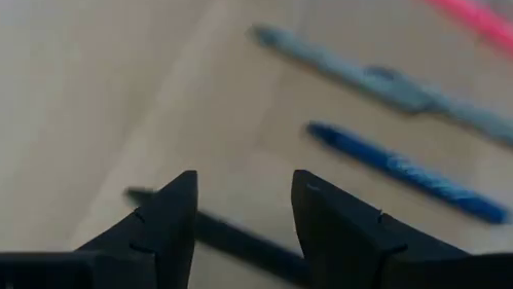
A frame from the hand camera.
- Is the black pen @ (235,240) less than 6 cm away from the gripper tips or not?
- yes
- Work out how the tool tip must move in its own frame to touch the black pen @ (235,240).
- left: 0.2 cm, down: 2.4 cm, forward: 0.6 cm
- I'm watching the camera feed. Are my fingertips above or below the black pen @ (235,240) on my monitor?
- above
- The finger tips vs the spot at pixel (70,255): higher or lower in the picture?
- higher
